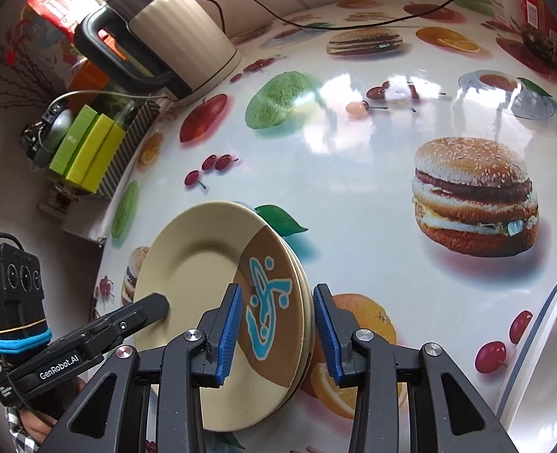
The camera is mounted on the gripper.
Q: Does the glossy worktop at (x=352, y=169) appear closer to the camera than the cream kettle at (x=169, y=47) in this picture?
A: yes
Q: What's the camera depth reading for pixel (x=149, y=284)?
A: 6.4 inches
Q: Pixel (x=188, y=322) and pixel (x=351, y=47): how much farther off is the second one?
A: 2.2 inches
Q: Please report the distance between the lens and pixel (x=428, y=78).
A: 5.6 inches
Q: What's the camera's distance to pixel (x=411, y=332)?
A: 3.9 inches
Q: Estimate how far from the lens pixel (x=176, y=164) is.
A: 10.2 inches
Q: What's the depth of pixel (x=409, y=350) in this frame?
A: 2.7 inches
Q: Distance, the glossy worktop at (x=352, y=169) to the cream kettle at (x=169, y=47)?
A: 11.7 inches
